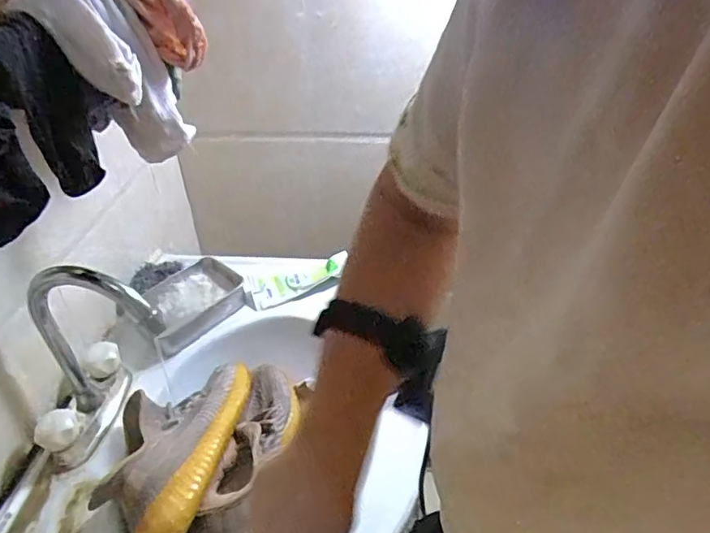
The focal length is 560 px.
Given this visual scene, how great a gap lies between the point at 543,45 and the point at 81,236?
665mm

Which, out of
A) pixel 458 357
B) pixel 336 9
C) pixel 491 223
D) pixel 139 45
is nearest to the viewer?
pixel 491 223

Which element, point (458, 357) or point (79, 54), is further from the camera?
point (79, 54)

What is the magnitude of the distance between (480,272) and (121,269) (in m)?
0.639

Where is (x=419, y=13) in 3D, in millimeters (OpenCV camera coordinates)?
(90, -355, 787)

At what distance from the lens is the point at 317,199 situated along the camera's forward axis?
100.0 centimetres

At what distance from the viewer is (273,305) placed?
2.512ft

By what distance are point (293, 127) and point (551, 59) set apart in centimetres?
69.5

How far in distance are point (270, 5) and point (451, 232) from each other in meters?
0.529

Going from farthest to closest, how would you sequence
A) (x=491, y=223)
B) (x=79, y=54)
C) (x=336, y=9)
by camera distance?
(x=336, y=9), (x=79, y=54), (x=491, y=223)

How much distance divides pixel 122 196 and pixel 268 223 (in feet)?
0.945

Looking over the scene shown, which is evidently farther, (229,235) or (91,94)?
(229,235)

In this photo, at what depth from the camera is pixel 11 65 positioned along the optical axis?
1.317ft

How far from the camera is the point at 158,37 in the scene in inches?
20.78

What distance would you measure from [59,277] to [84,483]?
0.236 metres

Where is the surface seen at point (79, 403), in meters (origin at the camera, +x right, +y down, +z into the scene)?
(-0.311, 0.155, 0.610)

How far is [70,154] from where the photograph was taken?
1.529 ft

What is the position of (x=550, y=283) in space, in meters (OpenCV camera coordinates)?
(0.074, 0.006, 0.215)

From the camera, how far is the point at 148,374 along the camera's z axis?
0.688 metres

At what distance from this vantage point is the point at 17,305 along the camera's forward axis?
0.561 metres

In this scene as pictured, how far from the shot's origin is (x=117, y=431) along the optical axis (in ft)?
2.038

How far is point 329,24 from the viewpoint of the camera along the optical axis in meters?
0.764

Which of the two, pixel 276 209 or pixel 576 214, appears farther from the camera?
pixel 276 209
